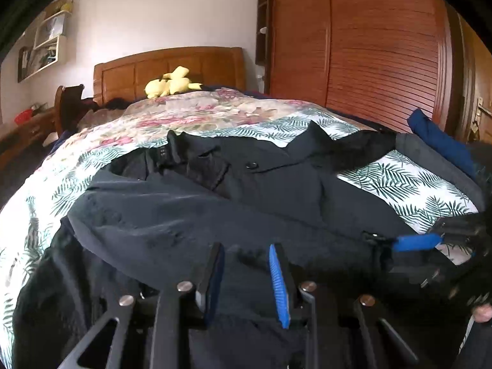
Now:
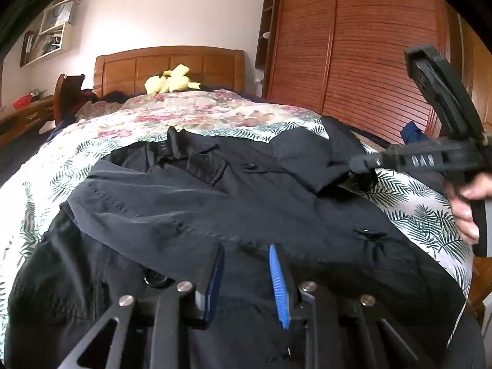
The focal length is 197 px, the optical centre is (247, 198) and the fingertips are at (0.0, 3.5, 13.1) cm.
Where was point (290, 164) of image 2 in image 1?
[295, 160]
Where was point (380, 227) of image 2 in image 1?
[387, 224]
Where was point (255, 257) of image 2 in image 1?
[255, 267]
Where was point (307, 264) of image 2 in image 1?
[308, 269]
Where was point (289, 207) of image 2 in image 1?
[293, 208]
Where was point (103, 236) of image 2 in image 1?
[102, 251]
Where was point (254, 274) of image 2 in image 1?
[254, 288]
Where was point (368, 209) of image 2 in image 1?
[376, 206]
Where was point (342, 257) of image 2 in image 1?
[345, 259]
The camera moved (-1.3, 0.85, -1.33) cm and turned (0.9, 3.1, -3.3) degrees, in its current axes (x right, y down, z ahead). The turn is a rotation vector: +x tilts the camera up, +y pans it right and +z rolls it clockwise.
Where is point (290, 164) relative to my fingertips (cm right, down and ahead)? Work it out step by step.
Same point in image 1: (295, 160)
Lens distortion: small
Corrected for the turn = (295, 160) rotated by (-0.9, -3.1, 3.3) degrees = (286, 166)
Parallax in x = 286 − 290 = -4 px, too small to triangulate
Estimated depth ≈ 35.6 cm
Right of the camera ≈ 8.0 cm
Down from the camera ≈ -6.3 cm
Offset = (right, down, depth) − fingertips = (8.0, -6.3, 35.6) − (0.0, 3.5, 13.1) = (8.0, -9.8, 22.5) cm
Would the fingertips close on that exact spot? no
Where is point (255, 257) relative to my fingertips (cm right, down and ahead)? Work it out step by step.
Same point in image 1: (255, 267)
Lens distortion: small
Corrected for the turn = (255, 267) rotated by (-0.9, -3.1, 3.3) degrees = (240, 271)
Parallax in x = 240 − 255 = -15 px
Pixels from centre = 240 − 247 = -7 px
Depth = (focal length × move right − pixels from centre × move ahead) ÷ parallax = (197 × (-1.3) − (-7) × (-1.33)) ÷ (-15) = (-256.1 − 9.31) ÷ (-15) = -265.41 ÷ (-15) = 17.7 cm
Right of the camera ≈ 0.8 cm
Down from the camera ≈ 5.5 cm
Offset = (right, down, depth) − fingertips = (0.8, 5.5, 17.7) − (0.0, 3.5, 13.1) = (0.8, 2.0, 4.6) cm
Would the fingertips close on that exact spot? no
